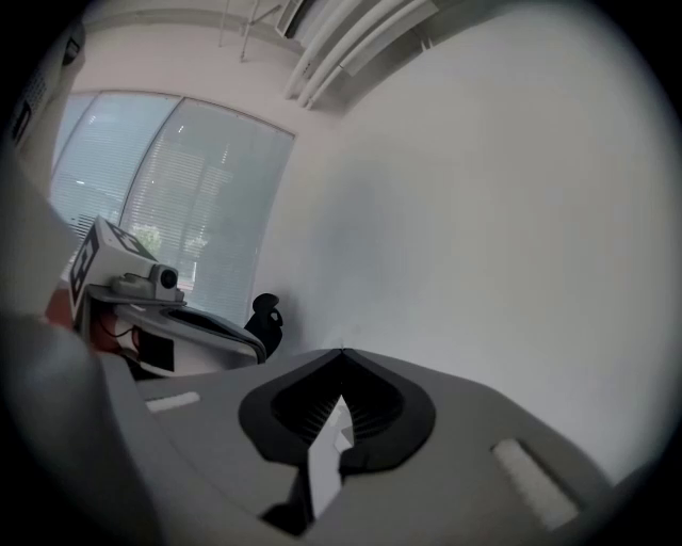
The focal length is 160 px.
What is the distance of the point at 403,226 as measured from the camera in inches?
18.05

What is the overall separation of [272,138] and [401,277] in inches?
55.30

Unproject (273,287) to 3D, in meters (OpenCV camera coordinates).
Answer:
(-0.510, 0.124, 1.137)

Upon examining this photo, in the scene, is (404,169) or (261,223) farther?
(261,223)

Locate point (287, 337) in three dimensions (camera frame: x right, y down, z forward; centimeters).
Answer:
(-37.9, 46.3, 103.4)

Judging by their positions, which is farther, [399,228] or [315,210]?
[315,210]

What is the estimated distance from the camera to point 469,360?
0.25 meters

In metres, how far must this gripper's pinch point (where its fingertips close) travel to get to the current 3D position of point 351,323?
0.49

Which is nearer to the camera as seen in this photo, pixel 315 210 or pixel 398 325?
pixel 398 325

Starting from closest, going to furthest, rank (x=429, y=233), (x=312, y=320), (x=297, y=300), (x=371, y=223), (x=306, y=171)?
(x=429, y=233)
(x=371, y=223)
(x=312, y=320)
(x=297, y=300)
(x=306, y=171)

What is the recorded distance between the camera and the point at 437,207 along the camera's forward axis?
37.1 centimetres

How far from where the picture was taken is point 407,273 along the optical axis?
42.3 cm

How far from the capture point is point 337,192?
85.1 cm

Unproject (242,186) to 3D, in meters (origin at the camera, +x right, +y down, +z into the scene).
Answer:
(-0.703, -0.597, 0.953)

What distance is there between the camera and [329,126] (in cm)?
122.8

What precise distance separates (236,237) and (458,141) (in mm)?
1254

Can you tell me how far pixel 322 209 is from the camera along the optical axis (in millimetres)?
956

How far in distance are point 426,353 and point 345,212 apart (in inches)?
25.75

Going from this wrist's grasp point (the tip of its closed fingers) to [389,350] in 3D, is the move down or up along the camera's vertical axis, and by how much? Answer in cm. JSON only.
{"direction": "down", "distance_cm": 17.4}

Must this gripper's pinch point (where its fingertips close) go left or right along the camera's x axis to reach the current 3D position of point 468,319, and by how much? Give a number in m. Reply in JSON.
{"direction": "right", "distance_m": 0.268}

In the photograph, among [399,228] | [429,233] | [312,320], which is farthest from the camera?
[312,320]

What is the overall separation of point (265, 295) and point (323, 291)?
424 millimetres

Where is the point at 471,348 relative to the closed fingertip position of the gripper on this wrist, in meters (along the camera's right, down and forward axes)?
(0.269, 0.104, 0.149)

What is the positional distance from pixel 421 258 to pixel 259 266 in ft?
3.42

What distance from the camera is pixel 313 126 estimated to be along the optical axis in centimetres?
115.4

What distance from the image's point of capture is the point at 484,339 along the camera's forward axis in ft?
0.78

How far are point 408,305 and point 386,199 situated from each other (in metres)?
0.37
